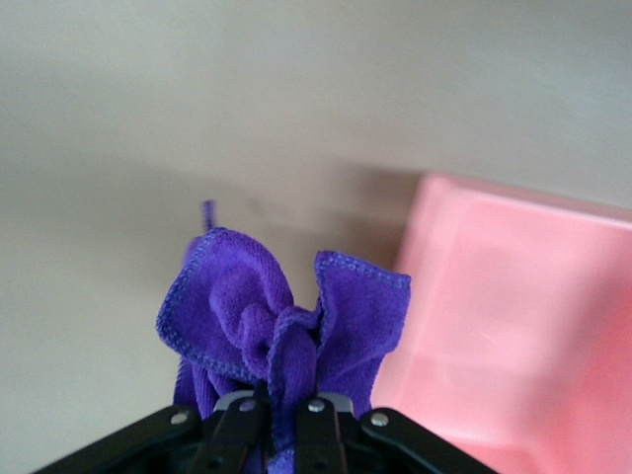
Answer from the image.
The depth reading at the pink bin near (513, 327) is 38.8 centimetres.
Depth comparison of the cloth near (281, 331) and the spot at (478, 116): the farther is the spot at (478, 116).
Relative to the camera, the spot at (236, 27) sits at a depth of 29.1 centimetres.
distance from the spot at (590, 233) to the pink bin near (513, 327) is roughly 11.5 centimetres
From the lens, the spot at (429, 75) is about 30.2 centimetres away.
